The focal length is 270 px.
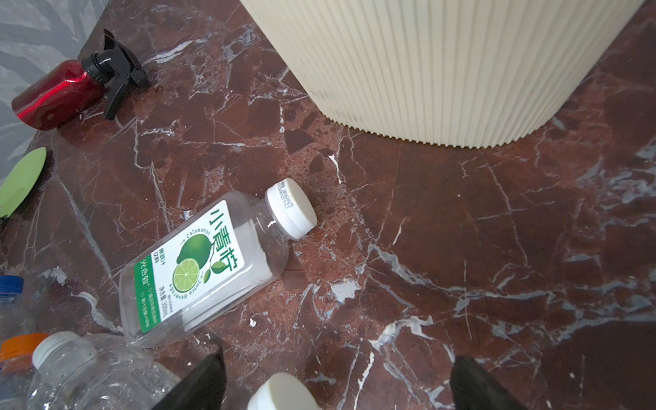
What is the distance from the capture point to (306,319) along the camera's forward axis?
19.6 centimetres

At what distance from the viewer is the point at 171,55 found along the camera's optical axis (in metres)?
0.36

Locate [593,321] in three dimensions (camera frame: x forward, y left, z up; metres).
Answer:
(0.140, -0.143, -0.059)

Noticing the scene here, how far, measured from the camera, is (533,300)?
152mm

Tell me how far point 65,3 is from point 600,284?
2.568ft

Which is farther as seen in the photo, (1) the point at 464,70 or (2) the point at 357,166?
(2) the point at 357,166

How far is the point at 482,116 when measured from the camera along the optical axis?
15.2 cm

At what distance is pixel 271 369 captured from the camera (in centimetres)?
19.4

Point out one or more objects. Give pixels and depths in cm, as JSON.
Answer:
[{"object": "lime-label bottle", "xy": [201, 270], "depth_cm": 19.1}]

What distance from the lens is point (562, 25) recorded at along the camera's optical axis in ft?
0.32

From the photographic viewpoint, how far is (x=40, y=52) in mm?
471

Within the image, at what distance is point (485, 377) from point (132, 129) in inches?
16.22

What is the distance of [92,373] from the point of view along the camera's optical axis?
0.18 metres

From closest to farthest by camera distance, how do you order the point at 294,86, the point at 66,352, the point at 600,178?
the point at 600,178
the point at 66,352
the point at 294,86

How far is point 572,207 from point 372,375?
0.15 m

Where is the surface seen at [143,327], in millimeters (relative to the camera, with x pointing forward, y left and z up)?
(192, 130, -81)

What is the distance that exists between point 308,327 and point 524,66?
18.7cm

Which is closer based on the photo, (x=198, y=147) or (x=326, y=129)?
(x=326, y=129)
